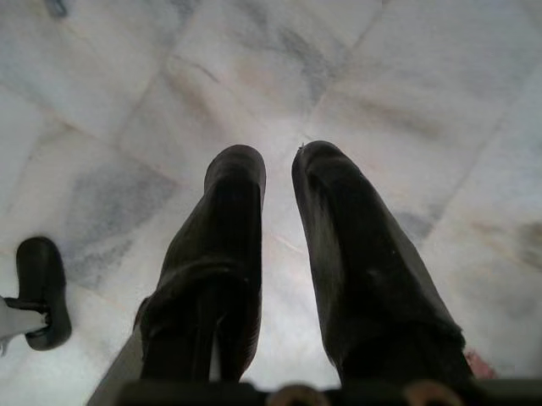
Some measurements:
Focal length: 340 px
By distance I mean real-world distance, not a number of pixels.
A straight line from the spot at pixel (x=146, y=125) to the spot at pixel (x=319, y=31) would be 38.5cm long.
The distance separating the spot at pixel (x=332, y=122) and the spot at pixel (x=119, y=225) is roughly 44.8cm.
The direct distance between the spot at pixel (x=85, y=151) and the spot at pixel (x=235, y=128) works out to 28.4cm.
The z-distance from the camera to the spot at pixel (x=146, y=125) is 64.8cm.
